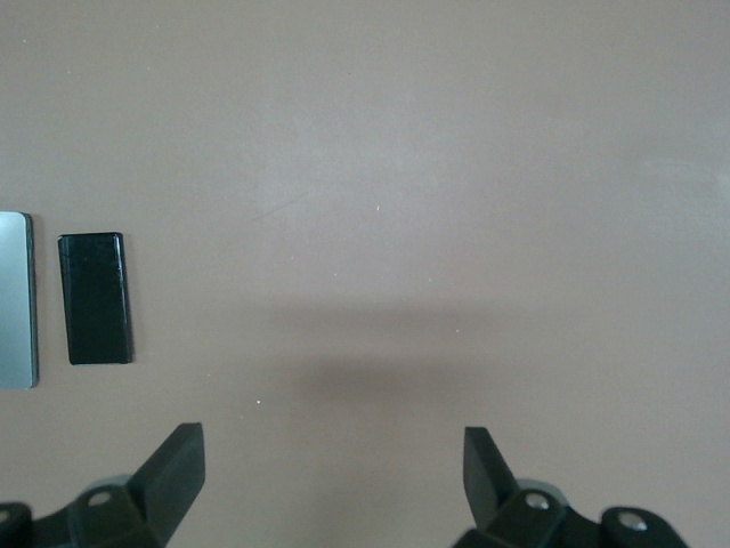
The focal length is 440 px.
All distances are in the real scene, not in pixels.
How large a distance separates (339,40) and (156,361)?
0.436m

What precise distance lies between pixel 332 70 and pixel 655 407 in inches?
22.43

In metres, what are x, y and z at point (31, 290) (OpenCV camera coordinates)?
(-0.399, 0.018, 0.519)

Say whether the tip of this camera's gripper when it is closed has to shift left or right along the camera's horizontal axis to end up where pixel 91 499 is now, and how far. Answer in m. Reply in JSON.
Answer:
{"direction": "left", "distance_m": 0.056}

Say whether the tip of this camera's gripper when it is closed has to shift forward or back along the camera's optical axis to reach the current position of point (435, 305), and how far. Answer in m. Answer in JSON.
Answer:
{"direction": "forward", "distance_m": 0.370}

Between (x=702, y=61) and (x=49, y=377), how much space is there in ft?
2.832

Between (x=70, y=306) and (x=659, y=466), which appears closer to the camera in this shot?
(x=70, y=306)

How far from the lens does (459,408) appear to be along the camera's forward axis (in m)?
0.546

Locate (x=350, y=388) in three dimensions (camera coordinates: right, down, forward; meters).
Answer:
(-0.021, 0.138, 0.541)

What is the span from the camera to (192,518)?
0.553m

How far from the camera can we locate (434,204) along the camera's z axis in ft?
1.712

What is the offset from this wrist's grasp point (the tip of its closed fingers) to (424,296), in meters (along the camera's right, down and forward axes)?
(0.079, -0.035, 0.368)

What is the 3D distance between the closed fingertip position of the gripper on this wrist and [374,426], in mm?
403

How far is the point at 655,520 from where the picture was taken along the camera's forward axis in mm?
95

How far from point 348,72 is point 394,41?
63 mm

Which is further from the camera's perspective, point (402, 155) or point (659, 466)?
point (659, 466)

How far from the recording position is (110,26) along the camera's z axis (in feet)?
1.623

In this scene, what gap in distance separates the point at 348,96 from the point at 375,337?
0.933 feet

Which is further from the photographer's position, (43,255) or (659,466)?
(659,466)

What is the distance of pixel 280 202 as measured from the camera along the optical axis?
0.518m

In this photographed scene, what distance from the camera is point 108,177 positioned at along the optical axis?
0.512 metres

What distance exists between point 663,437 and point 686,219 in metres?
0.275

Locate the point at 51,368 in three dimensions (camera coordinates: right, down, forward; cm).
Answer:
(-38.5, 11.3, 53.2)

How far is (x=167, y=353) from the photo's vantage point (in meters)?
0.533

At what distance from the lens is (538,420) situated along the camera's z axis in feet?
1.802
